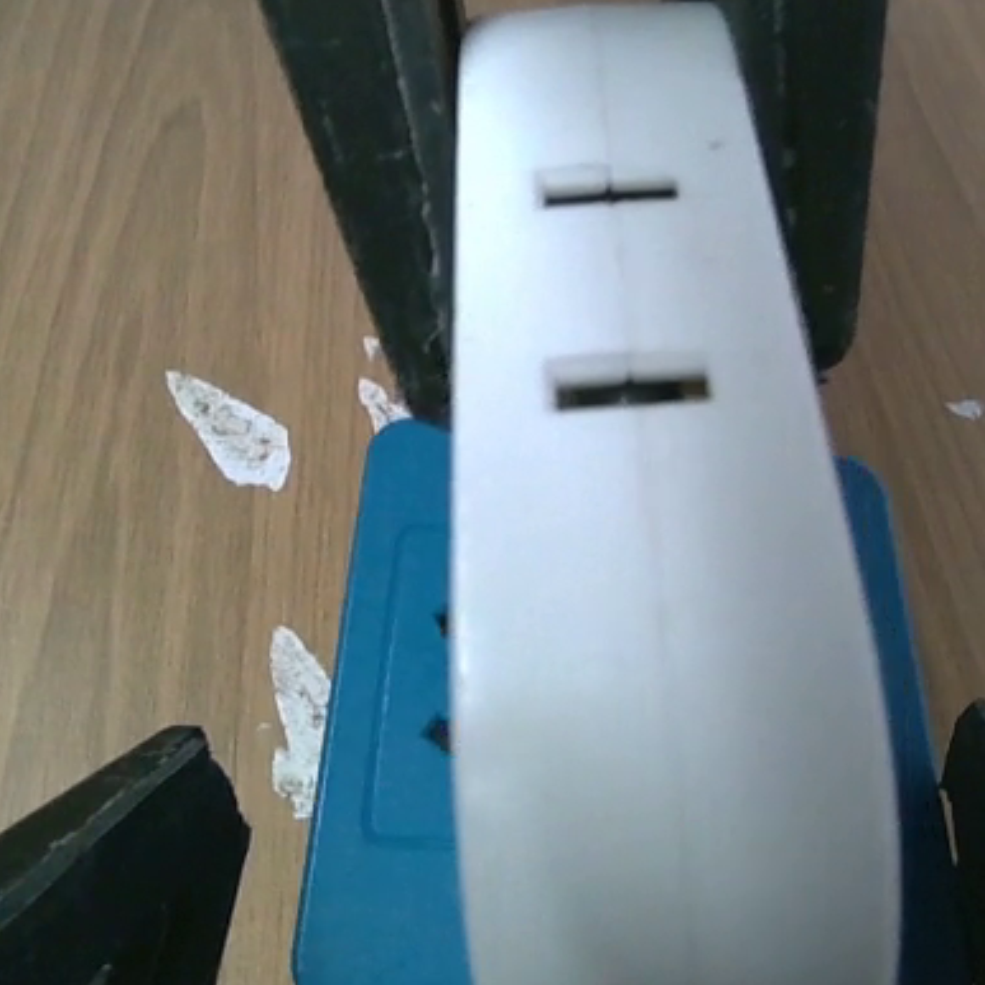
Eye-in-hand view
Prompt: Suppose you list the objects from nearest to farthest relative to the camera. Is the white power strip listed later than the blue cube socket?
Response: no

Prompt: If a robot used the blue cube socket's position as its estimate of where the white power strip is, which way would that estimate be off in the image, right or left?
Response: left

Prompt: Assuming the blue cube socket and the white power strip were identical in real size, which would cover fewer pixels, the white power strip or the blue cube socket?
Response: the blue cube socket

Prompt: Measuring distance in pixels from the image's bottom edge, which of the white power strip or the blue cube socket is farther?
Response: the white power strip

Prompt: Is it untrue that the blue cube socket is not right of the white power strip?
Response: no

